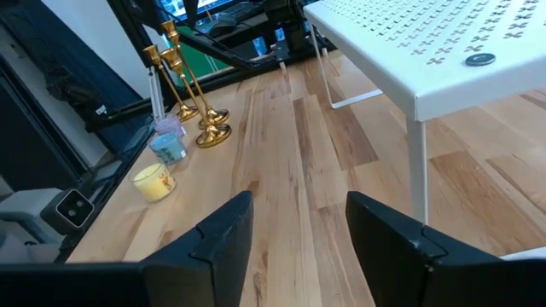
Tell me whether the jaws would still fall short of the white perforated metal stand @ column 355, row 99 once pushed 80 cm along their axis.
No.
How far from the tips of my gripper is the blue candle?
The blue candle is located 39.8 cm from the end effector's fingertips.
What left-right and up-down translation of the end effector aligns it with the gold stem @ column 182, row 77, leaving depth alone?
The planar move that aligns the end effector with the gold stem @ column 182, row 77 is 16.1 cm to the left and 1.6 cm up.
left or right to line up w/ the tall candle stick holder @ column 217, row 132?
To line up with the tall candle stick holder @ column 217, row 132, the gripper must shift left.
Is the white perforated metal stand @ column 355, row 99 leftward or rightward of the gripper?
To bring the tool in line with the white perforated metal stand @ column 355, row 99, nudge it right.
Still short of the gold stem @ column 182, row 77 after the jaws advance 20 cm straight ahead?
Yes.
What's the remaining forward stroke to the tall candle stick holder @ column 217, row 132?
Along the tool axis, the tall candle stick holder @ column 217, row 132 sits beyond the tool tip by 37.0 cm.
